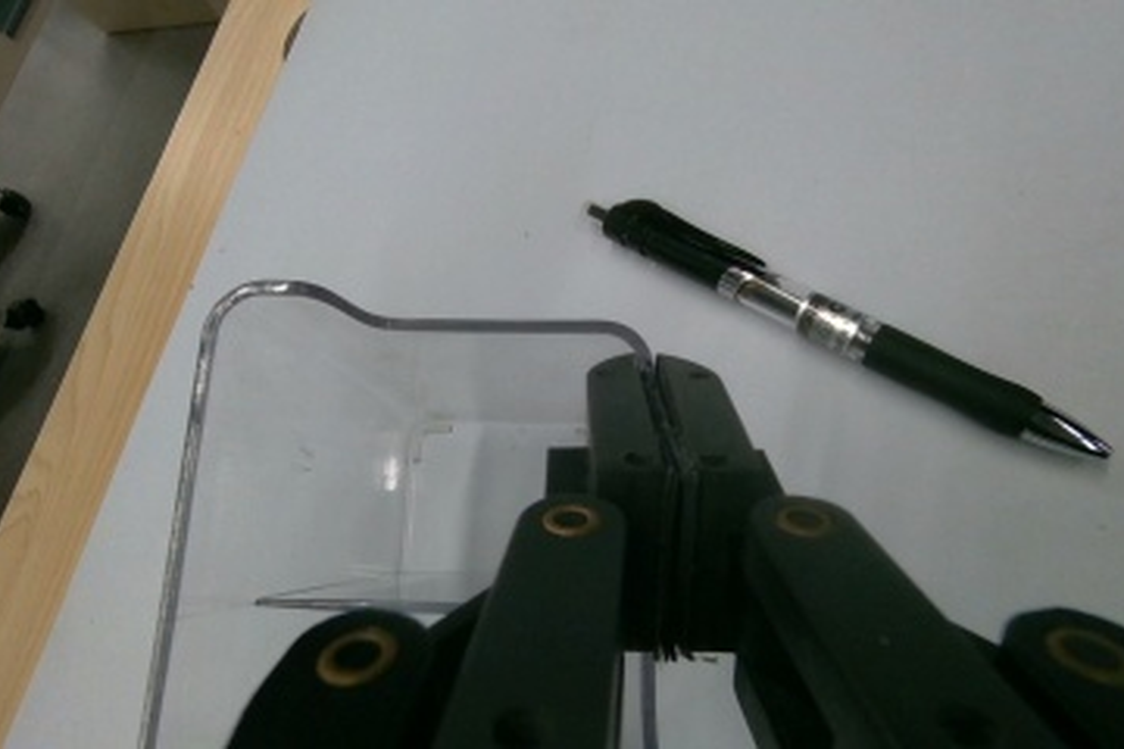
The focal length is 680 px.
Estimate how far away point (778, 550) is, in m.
0.068
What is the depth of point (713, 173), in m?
0.209
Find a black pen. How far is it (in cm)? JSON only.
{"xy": [638, 226], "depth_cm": 20.2}
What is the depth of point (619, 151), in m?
0.224
